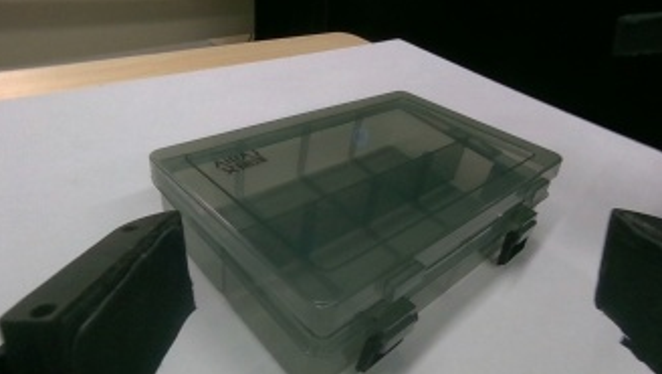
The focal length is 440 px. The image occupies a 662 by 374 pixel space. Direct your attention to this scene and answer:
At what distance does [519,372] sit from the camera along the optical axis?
0.201m

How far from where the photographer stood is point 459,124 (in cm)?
29.9

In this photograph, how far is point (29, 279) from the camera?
0.205 metres

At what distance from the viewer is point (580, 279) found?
0.857ft

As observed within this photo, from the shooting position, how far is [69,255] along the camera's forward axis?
0.221 meters

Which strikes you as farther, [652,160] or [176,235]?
[652,160]

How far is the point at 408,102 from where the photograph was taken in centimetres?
32.8

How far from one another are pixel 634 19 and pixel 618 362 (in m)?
0.204

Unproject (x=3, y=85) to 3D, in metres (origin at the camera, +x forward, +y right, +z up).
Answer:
(0.388, -0.281, 0.087)

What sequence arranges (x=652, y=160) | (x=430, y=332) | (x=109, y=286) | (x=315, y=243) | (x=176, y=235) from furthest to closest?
(x=652, y=160) > (x=315, y=243) > (x=430, y=332) > (x=176, y=235) > (x=109, y=286)

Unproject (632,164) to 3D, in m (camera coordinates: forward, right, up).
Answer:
(0.405, 0.289, 0.021)

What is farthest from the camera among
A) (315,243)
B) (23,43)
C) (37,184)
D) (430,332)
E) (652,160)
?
(23,43)

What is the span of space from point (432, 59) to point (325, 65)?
163mm

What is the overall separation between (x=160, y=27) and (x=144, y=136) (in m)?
1.512

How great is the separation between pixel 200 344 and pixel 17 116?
233mm

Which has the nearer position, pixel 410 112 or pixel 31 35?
pixel 410 112

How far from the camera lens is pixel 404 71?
0.517m

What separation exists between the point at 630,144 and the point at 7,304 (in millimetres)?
529

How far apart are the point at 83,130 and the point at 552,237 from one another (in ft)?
1.091

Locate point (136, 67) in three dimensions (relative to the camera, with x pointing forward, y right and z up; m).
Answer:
(0.463, -0.201, 0.123)

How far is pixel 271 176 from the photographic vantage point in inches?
11.23

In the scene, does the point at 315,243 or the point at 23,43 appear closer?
the point at 315,243

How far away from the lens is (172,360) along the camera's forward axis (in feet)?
0.599
